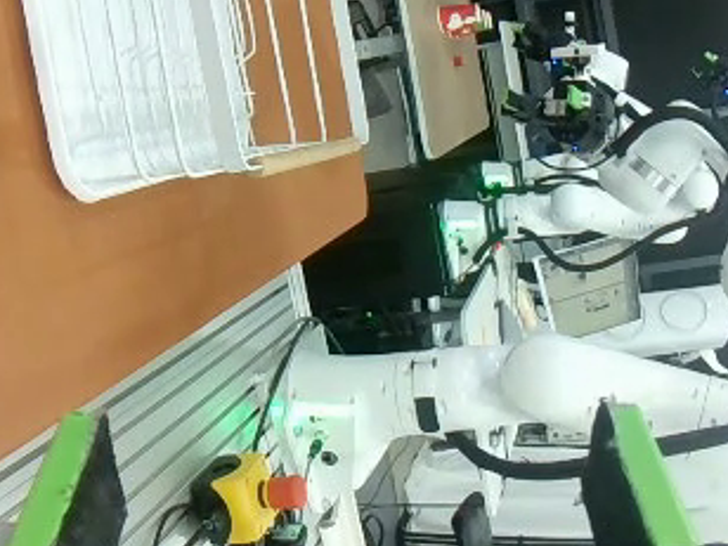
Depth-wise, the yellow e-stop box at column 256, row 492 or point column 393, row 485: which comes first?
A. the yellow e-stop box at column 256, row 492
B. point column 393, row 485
A
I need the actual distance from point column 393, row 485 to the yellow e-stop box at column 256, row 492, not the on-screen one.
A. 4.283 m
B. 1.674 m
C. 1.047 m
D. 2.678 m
D
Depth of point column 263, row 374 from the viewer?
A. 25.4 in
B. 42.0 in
B
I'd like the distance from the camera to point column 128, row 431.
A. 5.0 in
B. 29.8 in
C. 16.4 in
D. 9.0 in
B
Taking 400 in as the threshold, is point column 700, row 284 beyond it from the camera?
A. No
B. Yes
A
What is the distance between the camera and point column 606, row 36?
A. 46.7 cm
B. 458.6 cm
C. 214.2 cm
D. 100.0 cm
B
